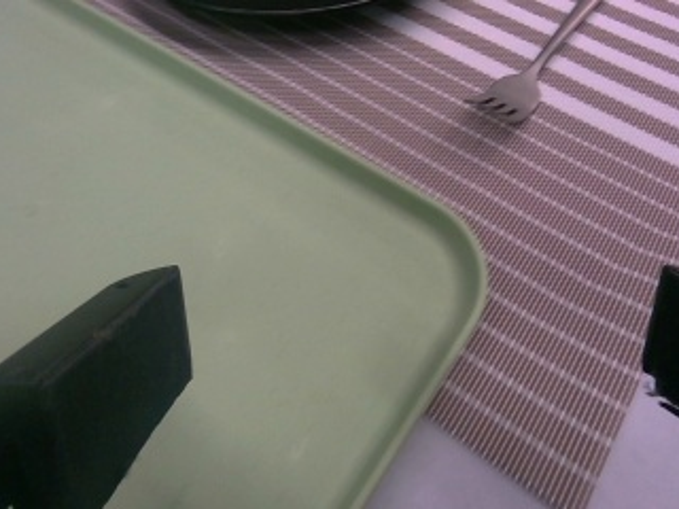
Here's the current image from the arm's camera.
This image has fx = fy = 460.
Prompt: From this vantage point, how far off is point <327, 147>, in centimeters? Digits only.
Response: 18.6

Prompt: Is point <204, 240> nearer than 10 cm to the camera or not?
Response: no

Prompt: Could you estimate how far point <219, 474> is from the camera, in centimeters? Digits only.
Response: 14.3

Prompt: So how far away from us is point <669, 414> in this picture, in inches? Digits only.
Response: 5.7

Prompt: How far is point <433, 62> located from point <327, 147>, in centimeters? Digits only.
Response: 7.9

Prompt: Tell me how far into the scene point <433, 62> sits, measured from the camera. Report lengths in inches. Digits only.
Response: 8.7

